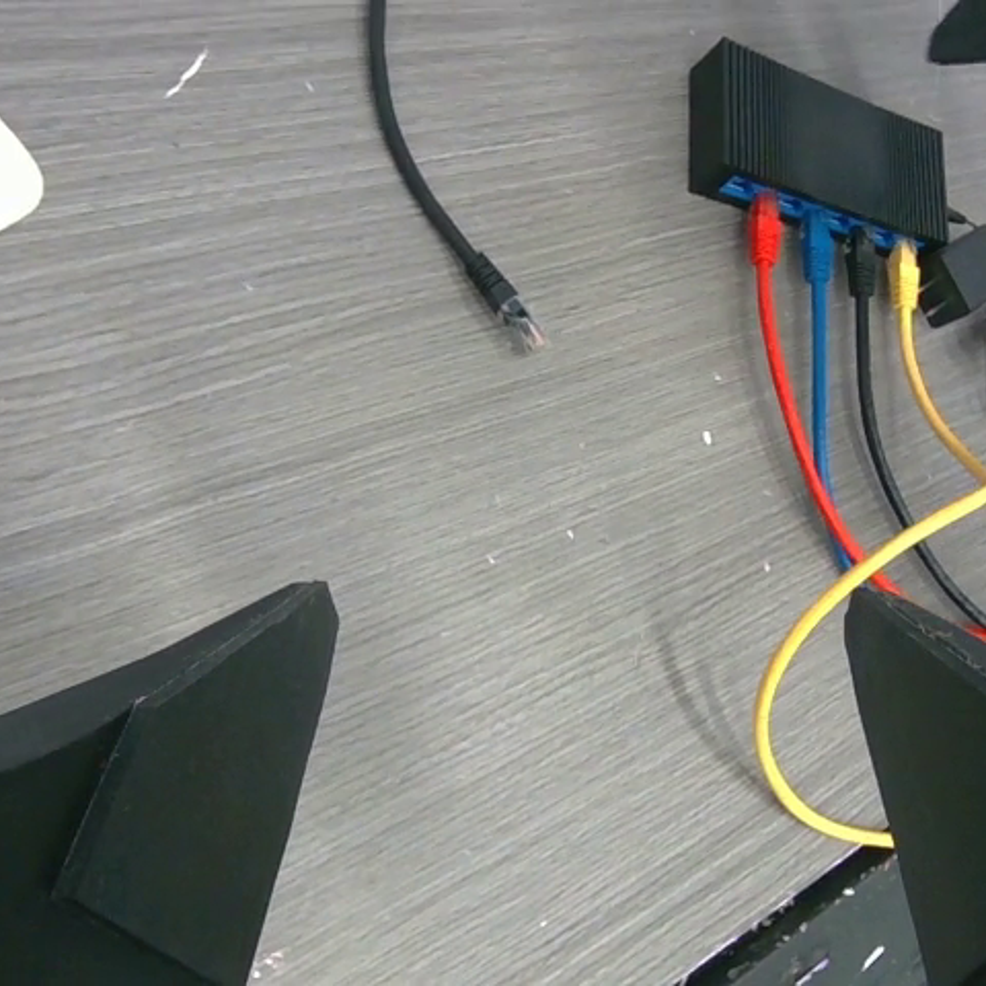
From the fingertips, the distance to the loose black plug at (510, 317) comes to 8 inches.
